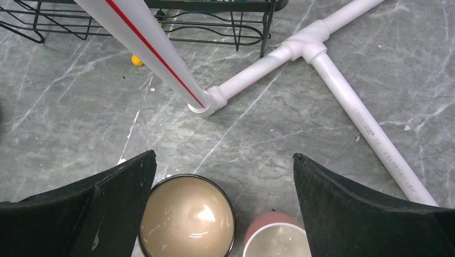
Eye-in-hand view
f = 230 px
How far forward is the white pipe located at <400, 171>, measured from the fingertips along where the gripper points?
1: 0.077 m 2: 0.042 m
1: 0.077 m
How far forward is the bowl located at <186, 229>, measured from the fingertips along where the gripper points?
0.020 m
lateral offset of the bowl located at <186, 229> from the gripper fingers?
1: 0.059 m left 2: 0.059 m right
1: 0.059 m left
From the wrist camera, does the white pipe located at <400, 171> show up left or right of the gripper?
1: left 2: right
2: right
